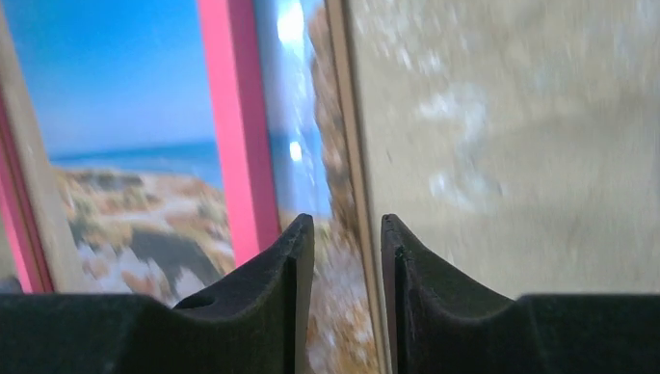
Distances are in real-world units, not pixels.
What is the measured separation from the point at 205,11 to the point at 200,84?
0.051 metres

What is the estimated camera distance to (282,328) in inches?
3.32

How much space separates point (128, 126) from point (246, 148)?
0.413 ft

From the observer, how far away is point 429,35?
0.183 m

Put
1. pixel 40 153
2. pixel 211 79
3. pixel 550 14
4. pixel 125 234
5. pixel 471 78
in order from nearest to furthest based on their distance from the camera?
pixel 550 14 < pixel 471 78 < pixel 211 79 < pixel 125 234 < pixel 40 153

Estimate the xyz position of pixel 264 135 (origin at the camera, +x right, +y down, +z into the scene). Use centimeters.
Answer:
(-3.6, -2.9, 23.7)

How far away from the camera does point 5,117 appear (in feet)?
1.295

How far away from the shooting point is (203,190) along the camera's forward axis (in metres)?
0.283

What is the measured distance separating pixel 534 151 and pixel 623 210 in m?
0.042

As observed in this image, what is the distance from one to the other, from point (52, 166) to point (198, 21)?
0.740ft

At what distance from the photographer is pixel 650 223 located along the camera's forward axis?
6.28 inches

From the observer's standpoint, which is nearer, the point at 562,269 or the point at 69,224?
the point at 562,269

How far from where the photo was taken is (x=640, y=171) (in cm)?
15.7

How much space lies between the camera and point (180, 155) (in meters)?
0.286

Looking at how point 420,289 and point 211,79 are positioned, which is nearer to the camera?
point 420,289

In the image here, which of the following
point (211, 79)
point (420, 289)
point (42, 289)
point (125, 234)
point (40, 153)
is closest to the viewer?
point (420, 289)

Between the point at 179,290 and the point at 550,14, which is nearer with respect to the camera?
the point at 550,14

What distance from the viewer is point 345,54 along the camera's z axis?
20.5 centimetres

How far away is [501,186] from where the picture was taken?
0.186 metres

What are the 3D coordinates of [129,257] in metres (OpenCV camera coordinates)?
(-0.165, 0.058, 0.353)

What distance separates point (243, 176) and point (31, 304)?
7.92 inches

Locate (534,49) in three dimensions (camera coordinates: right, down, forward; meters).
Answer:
(0.083, -0.056, 0.164)

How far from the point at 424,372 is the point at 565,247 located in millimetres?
143
